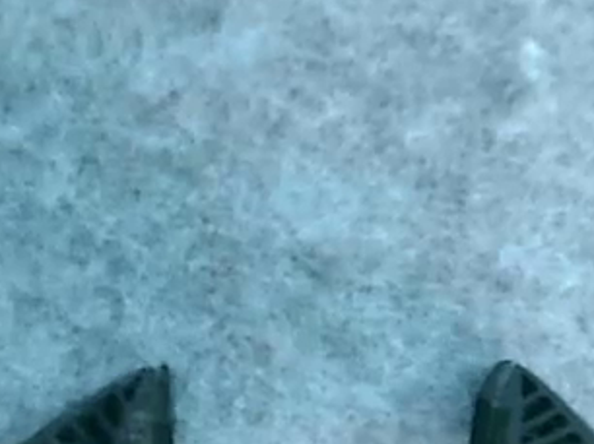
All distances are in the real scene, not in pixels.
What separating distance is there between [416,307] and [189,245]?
0.032 metres

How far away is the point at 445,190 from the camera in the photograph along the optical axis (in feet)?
0.387

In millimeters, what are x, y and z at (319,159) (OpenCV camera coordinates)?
(3, -8, 115)

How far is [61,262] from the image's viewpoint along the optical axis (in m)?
0.112

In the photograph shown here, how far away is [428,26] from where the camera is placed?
0.115 metres

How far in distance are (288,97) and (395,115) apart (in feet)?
0.047

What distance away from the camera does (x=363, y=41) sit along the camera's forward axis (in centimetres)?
11.4

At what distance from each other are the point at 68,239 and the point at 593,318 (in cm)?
7.2

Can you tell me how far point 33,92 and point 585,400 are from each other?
0.085 meters

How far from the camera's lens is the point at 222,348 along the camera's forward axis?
116mm

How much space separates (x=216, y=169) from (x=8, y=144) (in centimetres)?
2.7

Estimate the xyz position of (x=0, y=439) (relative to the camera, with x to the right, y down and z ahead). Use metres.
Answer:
(-0.039, 0.029, 0.113)

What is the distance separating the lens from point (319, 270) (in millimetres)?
117

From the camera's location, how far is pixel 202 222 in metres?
0.114

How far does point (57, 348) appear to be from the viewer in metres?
0.113

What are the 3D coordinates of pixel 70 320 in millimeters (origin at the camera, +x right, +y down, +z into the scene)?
(-30, 13, 113)

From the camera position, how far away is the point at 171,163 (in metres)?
0.112
